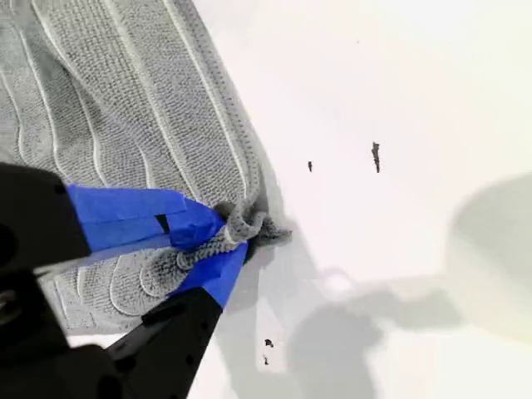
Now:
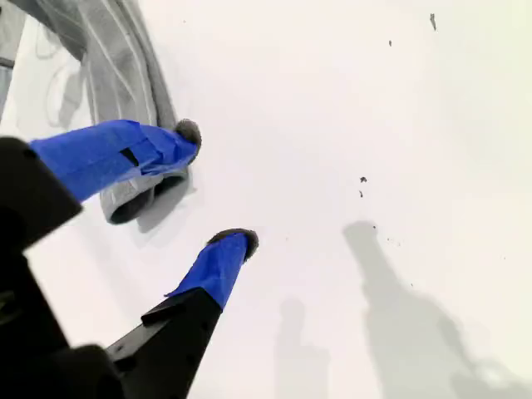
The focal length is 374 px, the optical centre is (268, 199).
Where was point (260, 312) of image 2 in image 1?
out of view
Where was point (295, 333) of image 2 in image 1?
out of view
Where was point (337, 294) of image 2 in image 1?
out of view
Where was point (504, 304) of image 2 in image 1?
out of view
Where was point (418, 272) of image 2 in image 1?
out of view
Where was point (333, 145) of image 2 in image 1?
hidden
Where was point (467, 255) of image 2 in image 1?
out of view
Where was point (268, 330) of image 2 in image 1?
out of view
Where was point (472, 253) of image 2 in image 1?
out of view
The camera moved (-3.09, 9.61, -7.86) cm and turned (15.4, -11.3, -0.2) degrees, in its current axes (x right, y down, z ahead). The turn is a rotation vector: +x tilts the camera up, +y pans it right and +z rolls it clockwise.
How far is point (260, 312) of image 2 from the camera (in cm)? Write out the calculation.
In image 1: out of view, so can't triangulate
Depth by eye: about 24.9 cm
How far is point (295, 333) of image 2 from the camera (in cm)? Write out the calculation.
In image 1: out of view, so can't triangulate
Depth by eye: about 23.3 cm
